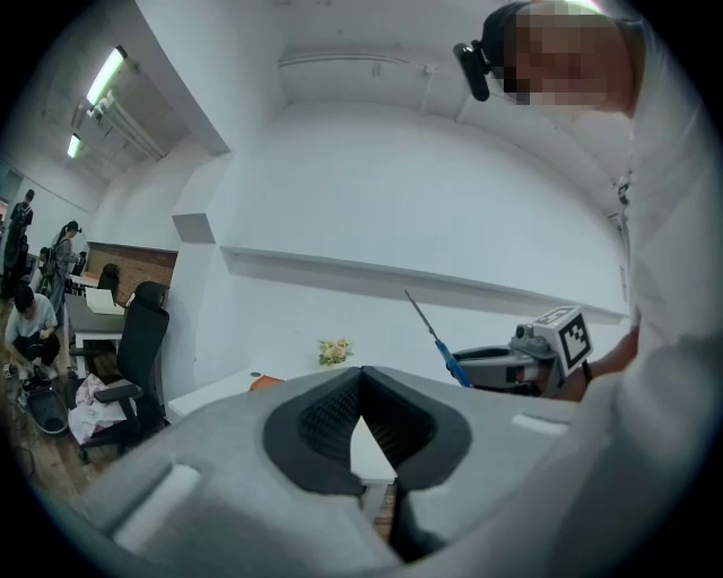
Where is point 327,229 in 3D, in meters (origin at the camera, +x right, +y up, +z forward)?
(-0.197, 0.324, 0.922)

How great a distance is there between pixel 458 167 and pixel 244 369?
2044 millimetres

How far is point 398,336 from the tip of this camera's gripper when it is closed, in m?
0.94

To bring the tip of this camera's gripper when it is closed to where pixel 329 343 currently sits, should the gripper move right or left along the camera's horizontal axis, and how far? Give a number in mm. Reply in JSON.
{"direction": "left", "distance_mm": 175}

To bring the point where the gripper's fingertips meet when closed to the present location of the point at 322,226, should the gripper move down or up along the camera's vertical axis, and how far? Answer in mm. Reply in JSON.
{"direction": "up", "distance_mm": 400}

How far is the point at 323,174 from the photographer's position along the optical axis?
3.261 ft

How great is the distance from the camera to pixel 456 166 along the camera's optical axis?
3.446ft

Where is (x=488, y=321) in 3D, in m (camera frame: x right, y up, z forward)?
(0.883, -0.239, 1.019)

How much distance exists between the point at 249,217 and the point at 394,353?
125.6 centimetres

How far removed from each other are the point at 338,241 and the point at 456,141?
4.681 feet

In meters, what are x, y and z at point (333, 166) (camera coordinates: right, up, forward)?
(-0.191, 0.821, 1.008)

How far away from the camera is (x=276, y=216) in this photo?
3.065ft

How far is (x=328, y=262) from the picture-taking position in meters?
1.00

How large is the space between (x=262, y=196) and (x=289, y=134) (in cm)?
68.4

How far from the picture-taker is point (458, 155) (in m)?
1.08

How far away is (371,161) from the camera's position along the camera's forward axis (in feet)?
3.35

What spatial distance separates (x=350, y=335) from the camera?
39.01 inches

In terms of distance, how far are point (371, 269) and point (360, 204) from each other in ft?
1.29

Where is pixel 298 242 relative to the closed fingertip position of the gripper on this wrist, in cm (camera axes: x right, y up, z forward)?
(-36.2, 30.6, 79.7)

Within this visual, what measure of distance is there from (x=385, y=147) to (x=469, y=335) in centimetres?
147.2

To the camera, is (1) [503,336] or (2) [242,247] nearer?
(2) [242,247]

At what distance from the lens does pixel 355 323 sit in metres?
1.00

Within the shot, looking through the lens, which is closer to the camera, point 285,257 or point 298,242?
point 298,242

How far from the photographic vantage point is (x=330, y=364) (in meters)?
0.79
